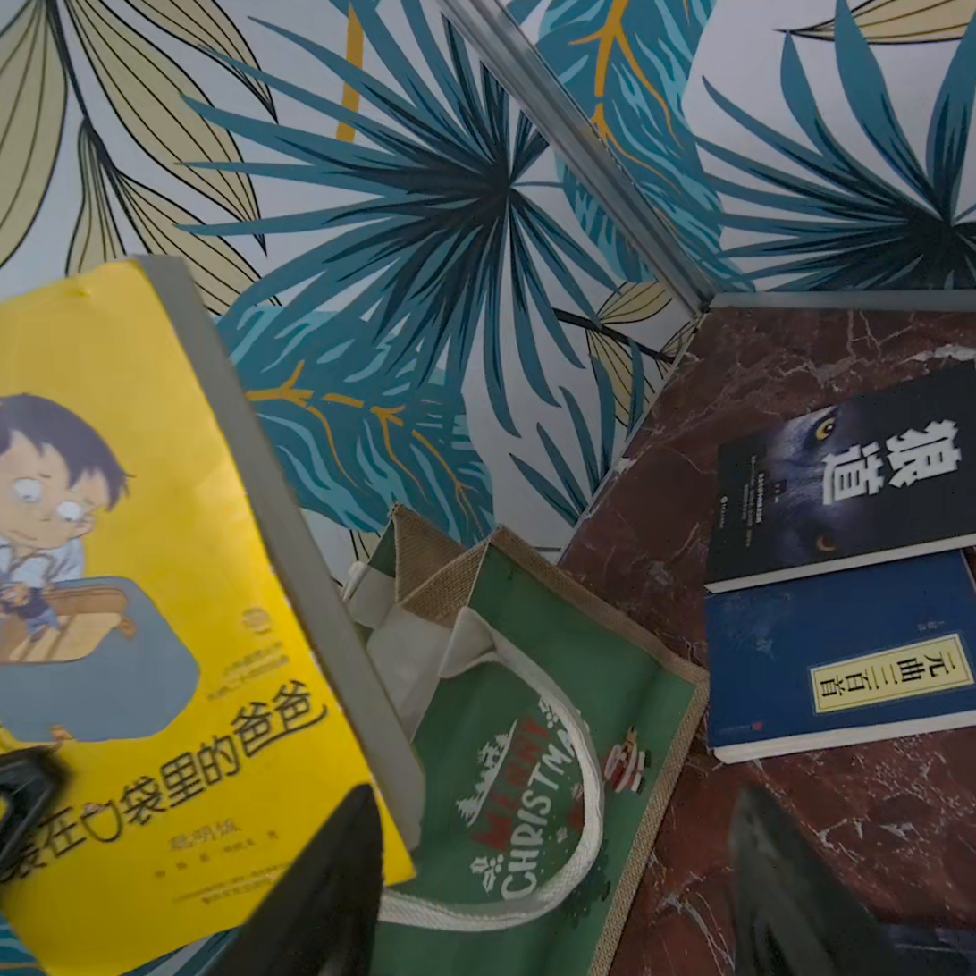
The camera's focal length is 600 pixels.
**To drag the navy book at (854,656) away from the white handle at (479,645), should I pull it leftward in the picture?**
no

**Which direction, left or right, is a sideways-moving arm going if it passes over the white handle at (479,645) before the navy book at (854,656)?**
right

**Should someone behind the camera, looking the same way, grab the yellow book at (8,526) with their right or left hand if they want to reach across their body?**
right

**If a point cloud filter discards everything nearer than a cutoff distance, which of the navy book at (854,656) or the yellow book at (8,526) could survive while the other is cut?**
the navy book

**Using a depth slice that isolates whichever of the navy book at (854,656) and the yellow book at (8,526) is nearer, would the slice contain the yellow book at (8,526)?**
yes

